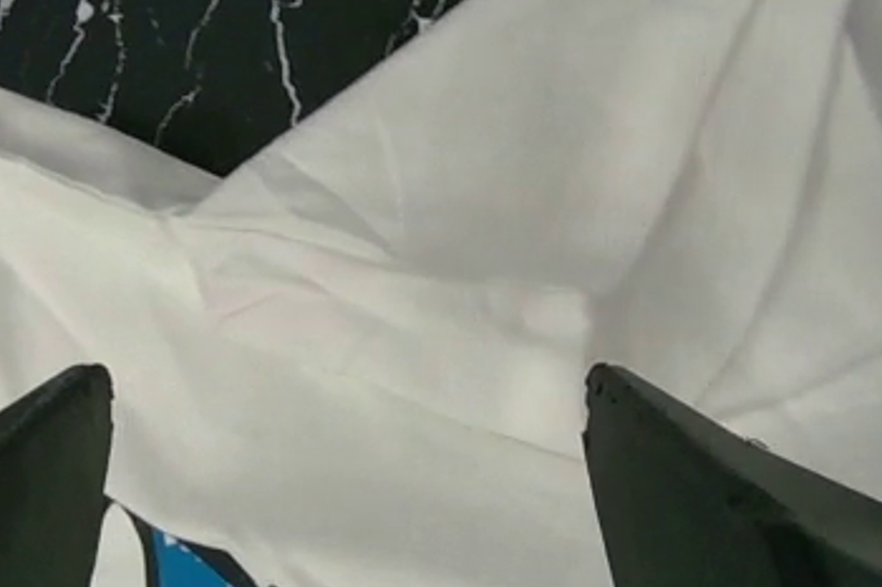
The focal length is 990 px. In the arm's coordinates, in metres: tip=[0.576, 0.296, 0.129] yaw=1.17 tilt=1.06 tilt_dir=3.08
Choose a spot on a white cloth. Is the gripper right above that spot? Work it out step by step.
White cloth: at (671, 157)
Spot straight below the gripper: (539, 374)
Error right in the picture ≈ 0.027 m
Error up in the picture ≈ 0.048 m
Picture right, in the arm's axes = (cos(yaw), sin(yaw)) = (cos(1.17), sin(1.17)) = (0.390, 0.921)
Picture up, in the arm's axes = (-sin(yaw), cos(yaw)) = (-0.921, 0.390)
Move = error right · picture right + error up · picture up = 0.027 · (0.390, 0.921) + 0.048 · (-0.921, 0.390) = (-0.034, 0.044) m
Goal = tip + move = (0.576, 0.296) + (-0.034, 0.044) = (0.542, 0.340) m
Distance to move = √((-0.034)² + 0.044²) = 0.056 m
Lined up (within 0.02 m)? 0.056 ≥ 0.02, so no
